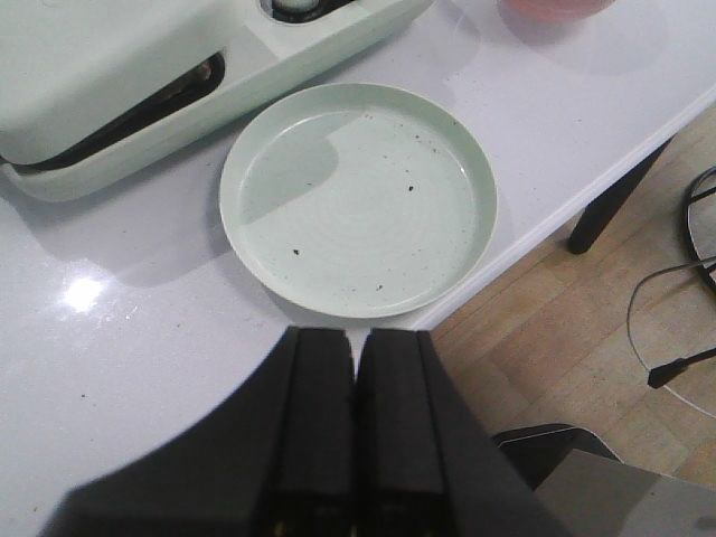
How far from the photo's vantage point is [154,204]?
0.372 metres

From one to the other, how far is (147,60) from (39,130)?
0.066 meters

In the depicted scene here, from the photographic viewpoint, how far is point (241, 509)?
6.3 centimetres

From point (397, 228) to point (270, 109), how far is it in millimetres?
124

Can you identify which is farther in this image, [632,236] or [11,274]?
[632,236]

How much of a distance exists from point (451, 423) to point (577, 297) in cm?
120.5

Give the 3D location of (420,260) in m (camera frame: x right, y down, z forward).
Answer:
(0.040, 0.011, 0.358)

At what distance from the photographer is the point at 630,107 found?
436 mm

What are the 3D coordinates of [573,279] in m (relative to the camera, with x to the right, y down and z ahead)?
(0.472, 0.078, 1.213)

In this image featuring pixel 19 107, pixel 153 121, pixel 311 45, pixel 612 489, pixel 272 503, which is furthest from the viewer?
pixel 612 489

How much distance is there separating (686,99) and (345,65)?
0.900 ft

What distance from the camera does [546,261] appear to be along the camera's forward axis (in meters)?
1.231

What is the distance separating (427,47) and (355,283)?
0.733 feet

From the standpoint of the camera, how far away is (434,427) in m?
0.082

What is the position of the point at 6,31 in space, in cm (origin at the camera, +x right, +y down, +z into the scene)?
(-18.8, -11.3, 29.5)

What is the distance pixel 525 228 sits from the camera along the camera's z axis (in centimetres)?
37.9

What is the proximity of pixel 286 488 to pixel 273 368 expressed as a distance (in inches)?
1.10

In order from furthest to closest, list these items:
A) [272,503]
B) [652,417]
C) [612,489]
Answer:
[652,417] → [612,489] → [272,503]

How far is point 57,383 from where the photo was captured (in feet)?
1.037

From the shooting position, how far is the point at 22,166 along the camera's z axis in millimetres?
311

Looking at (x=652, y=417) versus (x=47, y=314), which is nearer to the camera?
(x=47, y=314)

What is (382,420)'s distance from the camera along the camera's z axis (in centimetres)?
8.3
